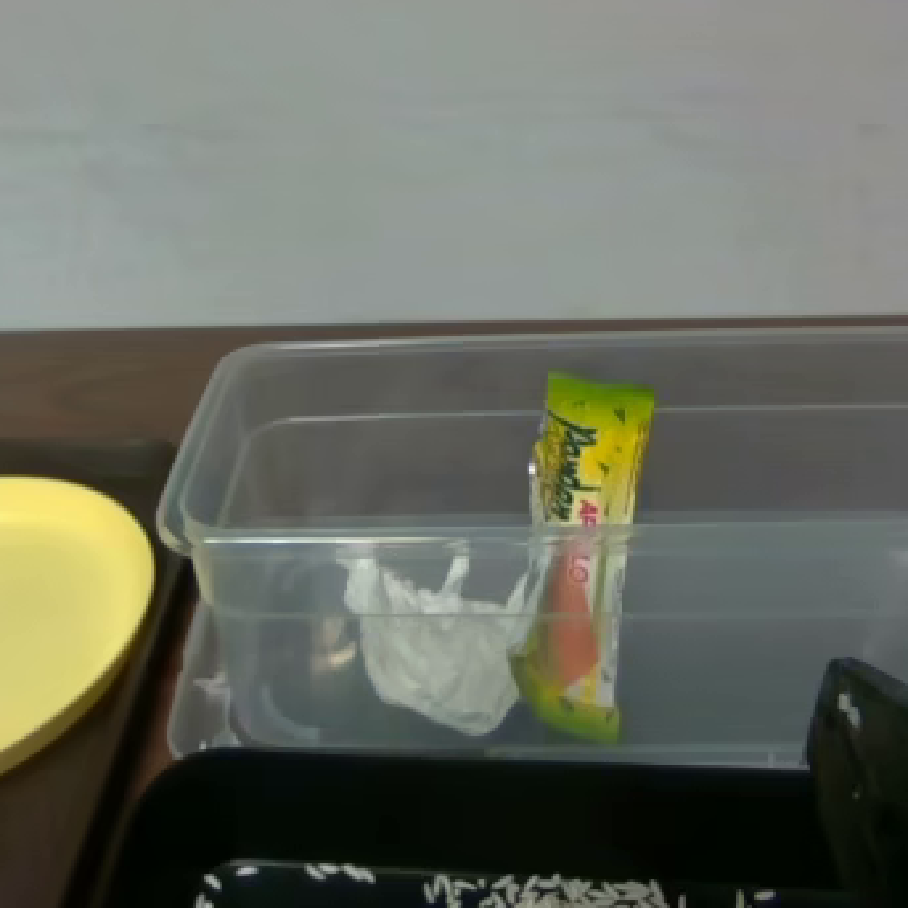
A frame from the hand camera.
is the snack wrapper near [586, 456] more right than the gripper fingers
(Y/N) Y
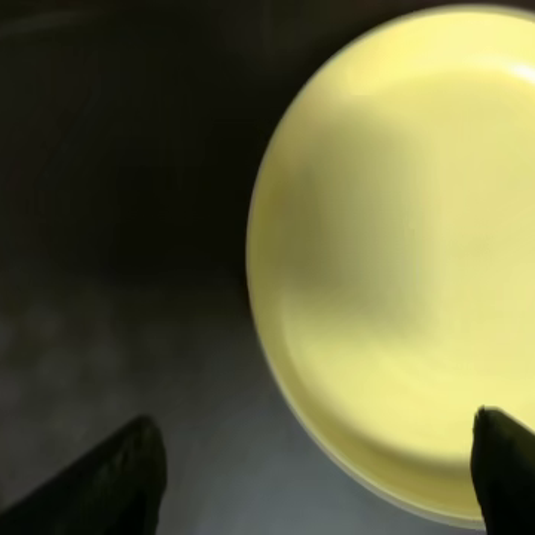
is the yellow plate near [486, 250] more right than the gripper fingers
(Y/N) Y
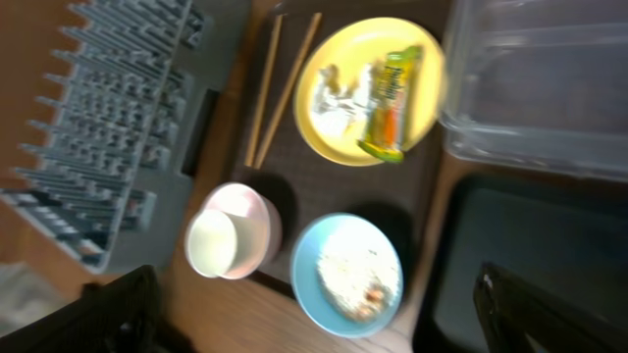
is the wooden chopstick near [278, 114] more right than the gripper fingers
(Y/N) N
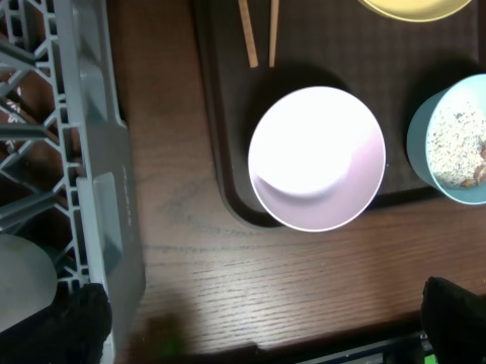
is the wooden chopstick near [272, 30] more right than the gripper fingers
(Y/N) Y
